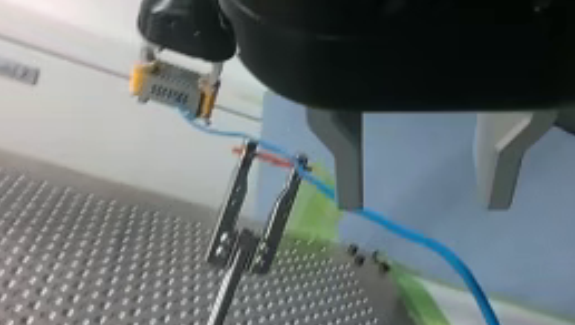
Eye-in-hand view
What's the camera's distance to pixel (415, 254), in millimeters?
950 millimeters

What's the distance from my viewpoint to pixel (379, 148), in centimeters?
112.8 centimeters

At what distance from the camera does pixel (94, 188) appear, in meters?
0.680 meters

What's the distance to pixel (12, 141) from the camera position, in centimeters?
112.8 centimeters

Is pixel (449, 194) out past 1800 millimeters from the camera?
Nope

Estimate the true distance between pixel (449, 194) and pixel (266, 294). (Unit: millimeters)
568 millimeters

